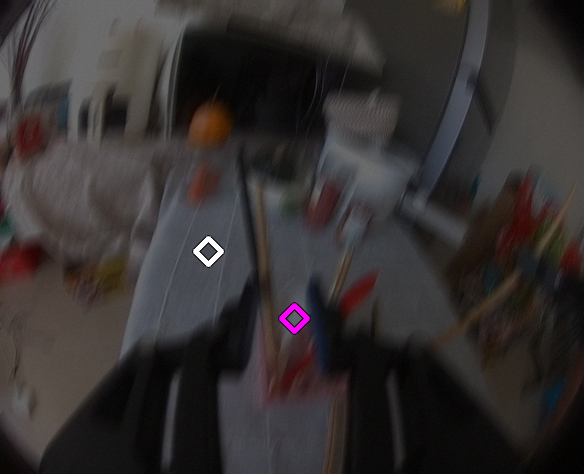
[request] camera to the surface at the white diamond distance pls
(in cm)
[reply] Its depth is about 35.0 centimetres.
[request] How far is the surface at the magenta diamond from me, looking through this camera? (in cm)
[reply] 18.0 centimetres.
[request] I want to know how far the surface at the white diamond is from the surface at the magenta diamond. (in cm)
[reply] approx 21.7 centimetres
